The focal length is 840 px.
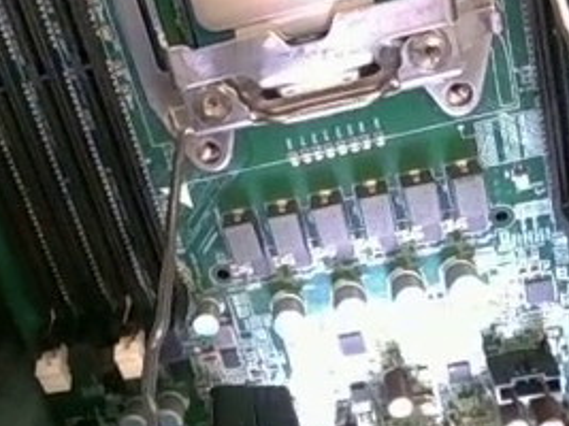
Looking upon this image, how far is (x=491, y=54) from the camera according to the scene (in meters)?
0.182

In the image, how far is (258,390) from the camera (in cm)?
14.8

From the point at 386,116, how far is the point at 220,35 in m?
0.041

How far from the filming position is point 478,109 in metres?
0.188

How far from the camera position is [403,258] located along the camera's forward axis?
0.666 ft

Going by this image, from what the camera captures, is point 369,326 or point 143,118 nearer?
point 143,118

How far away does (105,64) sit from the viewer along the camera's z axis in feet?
0.595

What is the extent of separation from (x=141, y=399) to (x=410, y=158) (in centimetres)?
9.5

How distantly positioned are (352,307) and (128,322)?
5.3 centimetres

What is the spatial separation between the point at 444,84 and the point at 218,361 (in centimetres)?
9.1

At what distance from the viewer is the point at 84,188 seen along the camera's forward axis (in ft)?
0.637

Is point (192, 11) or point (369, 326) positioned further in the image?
point (369, 326)

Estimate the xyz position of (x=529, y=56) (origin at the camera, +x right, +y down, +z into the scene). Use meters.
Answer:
(0.051, -0.033, 0.182)

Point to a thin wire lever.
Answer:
[169, 275]

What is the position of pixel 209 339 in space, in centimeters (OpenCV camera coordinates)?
(-1.9, 3.2, 21.6)

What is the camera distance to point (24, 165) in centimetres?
19.1

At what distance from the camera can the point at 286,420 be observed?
136 mm

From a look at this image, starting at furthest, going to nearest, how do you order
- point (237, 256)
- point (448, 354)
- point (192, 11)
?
point (448, 354), point (237, 256), point (192, 11)
